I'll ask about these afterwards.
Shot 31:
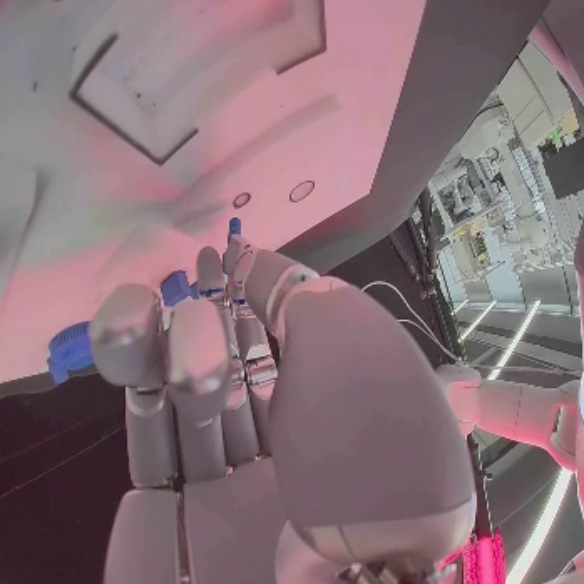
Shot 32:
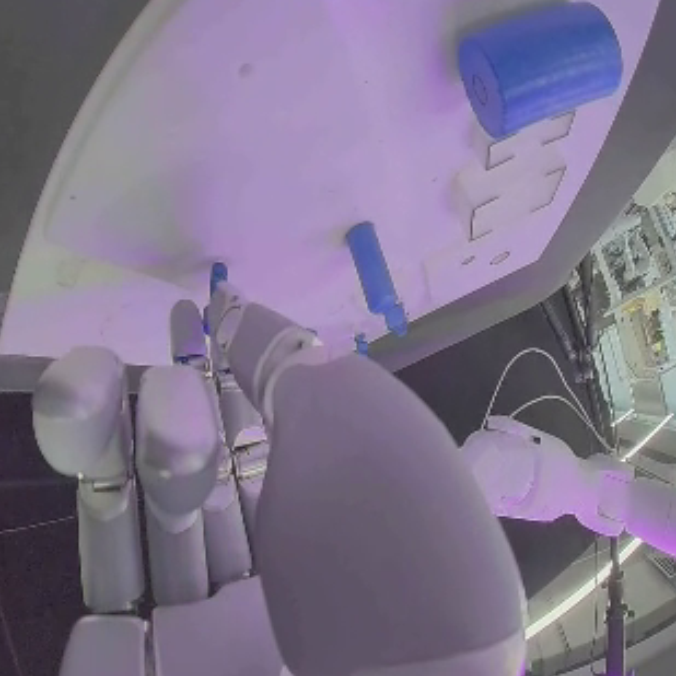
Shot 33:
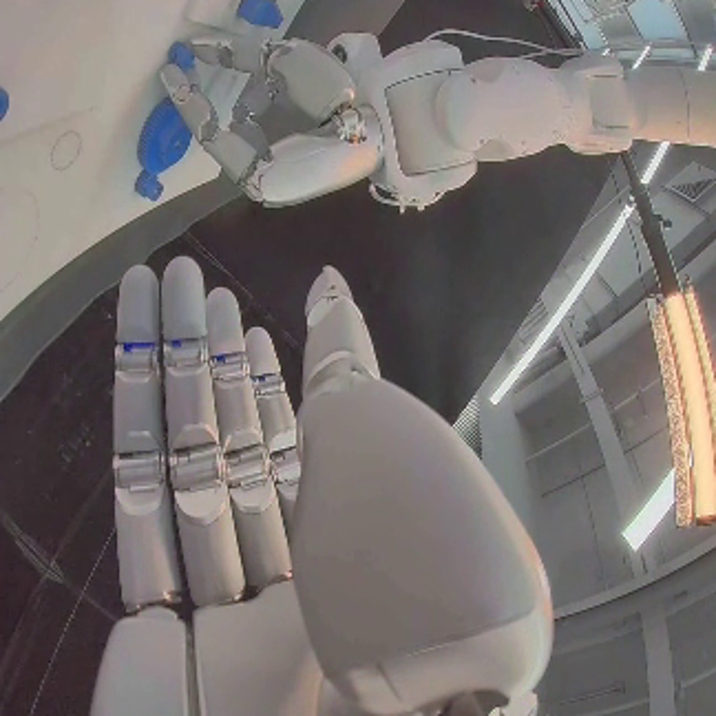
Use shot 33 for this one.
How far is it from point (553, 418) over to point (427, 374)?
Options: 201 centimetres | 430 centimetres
201 centimetres
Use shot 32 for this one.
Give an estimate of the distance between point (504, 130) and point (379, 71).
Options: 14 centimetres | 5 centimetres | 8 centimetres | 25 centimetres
5 centimetres
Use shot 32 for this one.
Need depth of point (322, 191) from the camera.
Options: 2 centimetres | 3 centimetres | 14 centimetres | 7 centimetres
14 centimetres
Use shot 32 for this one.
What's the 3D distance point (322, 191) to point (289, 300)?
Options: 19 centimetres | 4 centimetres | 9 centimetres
9 centimetres
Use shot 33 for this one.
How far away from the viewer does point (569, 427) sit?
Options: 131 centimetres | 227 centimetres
227 centimetres
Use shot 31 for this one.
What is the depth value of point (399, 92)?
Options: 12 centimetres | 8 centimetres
12 centimetres
